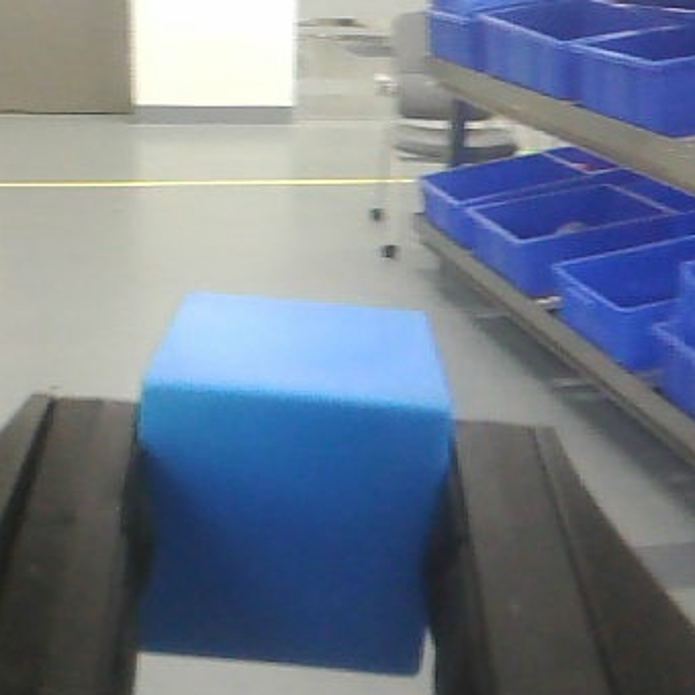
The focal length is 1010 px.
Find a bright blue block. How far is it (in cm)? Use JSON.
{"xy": [295, 422], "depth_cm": 10.3}
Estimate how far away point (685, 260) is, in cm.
239.3
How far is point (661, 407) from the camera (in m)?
2.06
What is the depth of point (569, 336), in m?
2.39
